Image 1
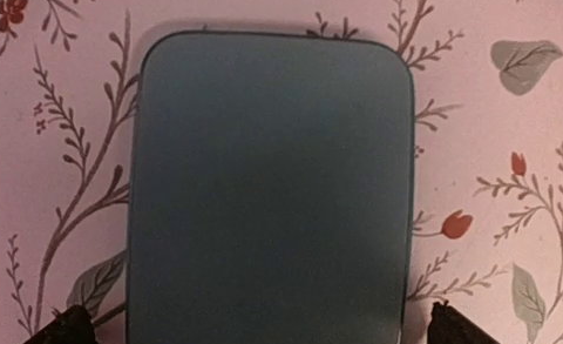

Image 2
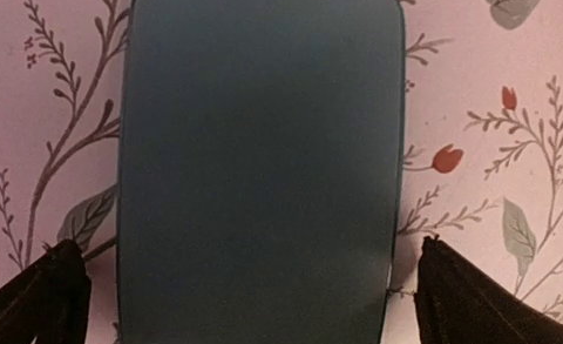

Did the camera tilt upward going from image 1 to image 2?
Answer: no
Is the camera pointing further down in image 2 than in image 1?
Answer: yes
